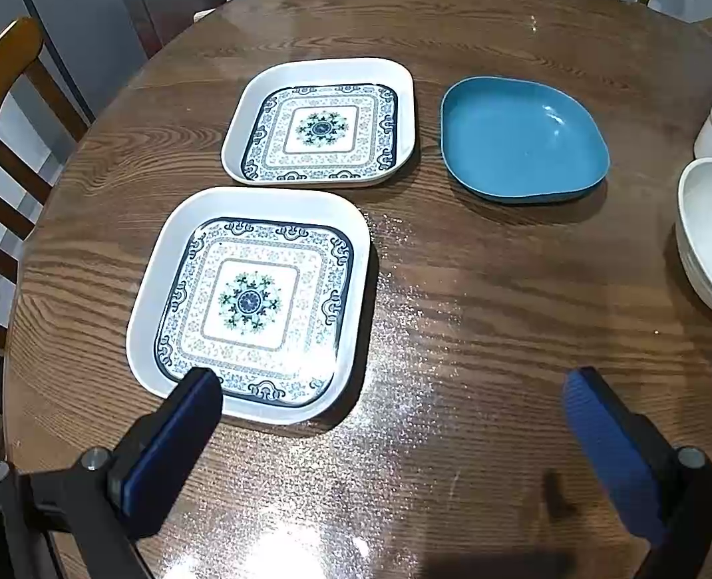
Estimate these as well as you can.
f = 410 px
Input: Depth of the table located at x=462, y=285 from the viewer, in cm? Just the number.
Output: 24.6
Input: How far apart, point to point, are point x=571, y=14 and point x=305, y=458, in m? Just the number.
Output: 0.575
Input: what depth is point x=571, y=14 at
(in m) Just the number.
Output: 0.390
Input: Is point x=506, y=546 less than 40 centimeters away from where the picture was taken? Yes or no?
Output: Yes.
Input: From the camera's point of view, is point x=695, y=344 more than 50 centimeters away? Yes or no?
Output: No.
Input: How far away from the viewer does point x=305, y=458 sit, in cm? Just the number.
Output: 21.1
